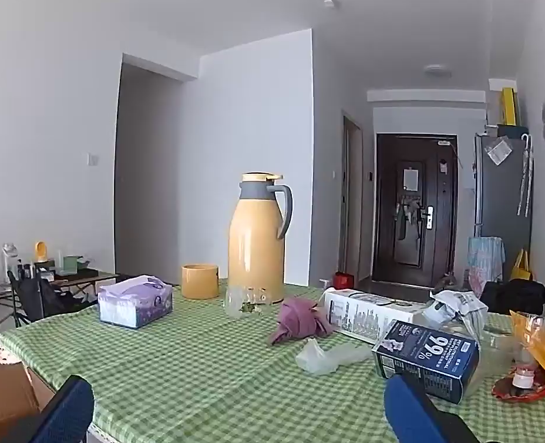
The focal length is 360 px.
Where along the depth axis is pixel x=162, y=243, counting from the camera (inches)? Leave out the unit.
162.3
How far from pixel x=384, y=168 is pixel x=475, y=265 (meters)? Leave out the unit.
2.710
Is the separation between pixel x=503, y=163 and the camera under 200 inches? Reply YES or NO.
YES
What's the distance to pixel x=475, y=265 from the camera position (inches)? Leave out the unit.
102.7
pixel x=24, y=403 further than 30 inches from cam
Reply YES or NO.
NO
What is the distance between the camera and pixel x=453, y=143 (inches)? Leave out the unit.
179.9
